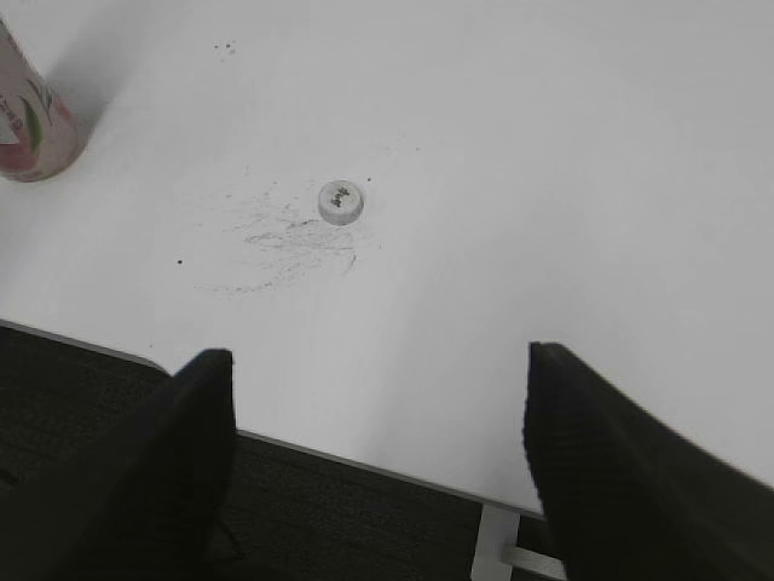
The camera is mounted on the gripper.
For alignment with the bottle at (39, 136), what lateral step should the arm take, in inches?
Around 8.6 in to the left.
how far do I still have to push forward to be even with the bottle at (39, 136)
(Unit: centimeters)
29.6 cm from the fingertips.
